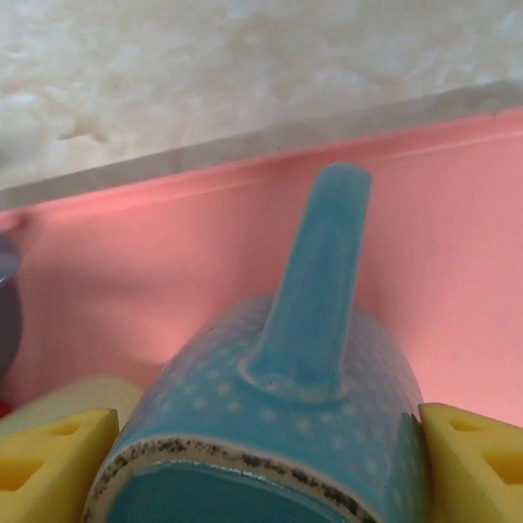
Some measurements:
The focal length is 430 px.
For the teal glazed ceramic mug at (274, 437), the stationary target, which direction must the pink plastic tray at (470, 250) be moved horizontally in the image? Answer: left
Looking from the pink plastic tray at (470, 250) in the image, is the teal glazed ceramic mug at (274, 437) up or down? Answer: down
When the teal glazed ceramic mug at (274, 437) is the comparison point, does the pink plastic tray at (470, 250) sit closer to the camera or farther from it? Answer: farther
